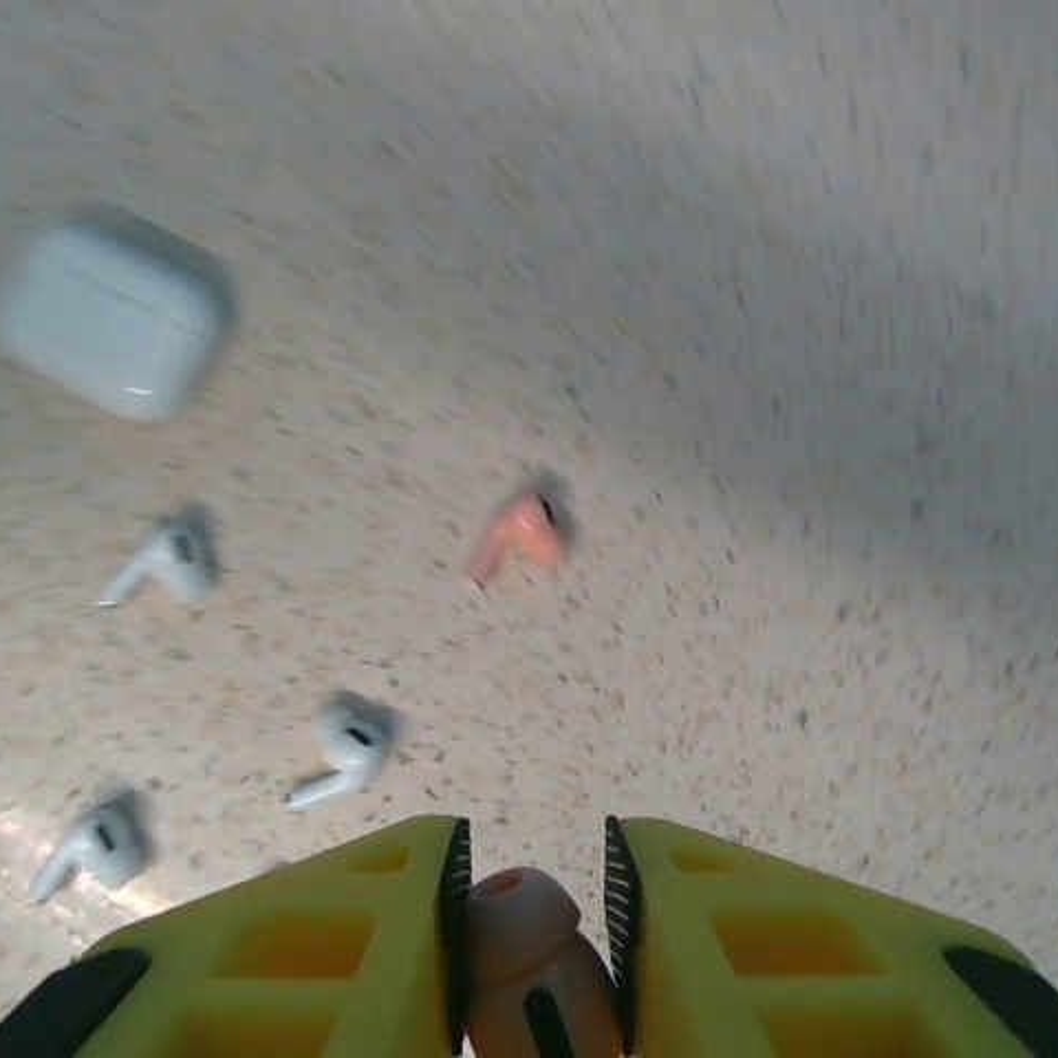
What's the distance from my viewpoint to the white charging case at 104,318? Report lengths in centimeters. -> 23.4
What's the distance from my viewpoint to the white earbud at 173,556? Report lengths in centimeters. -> 23.2
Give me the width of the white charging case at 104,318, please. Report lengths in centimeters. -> 5.7
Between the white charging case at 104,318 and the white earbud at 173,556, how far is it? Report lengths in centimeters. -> 6.8
